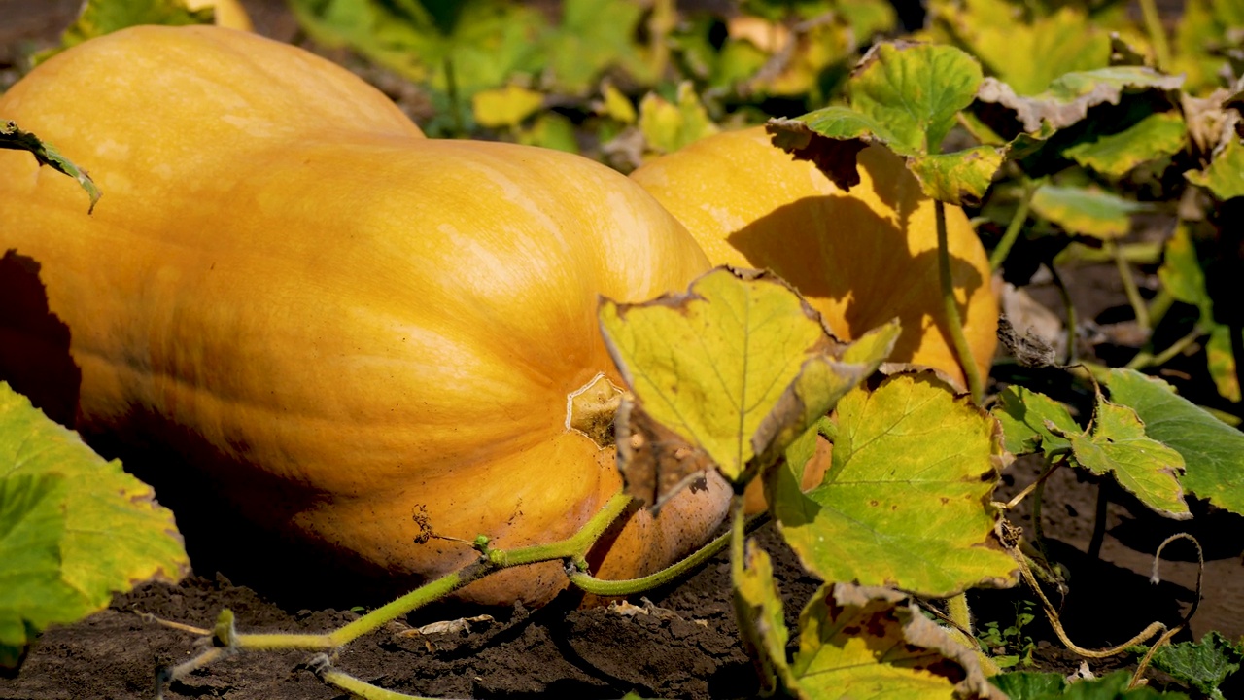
[request] gripper aperture needed for the pumpkin stem scar located at [594, 410] (centimeters)? Reply in plain English.
[reply] 2.6 cm or so.
[request] I'm curious how wide the yellowing leaf located at [727, 372] is. Give it in centimeters. Reply in plain English.
[reply] Looks like 12.1 cm.
[request] depth check: the green stem located at [953, 309] vs the yellowing leaf located at [727, 372], which is farther
Reply in plain English.
[reply] The green stem is more distant.
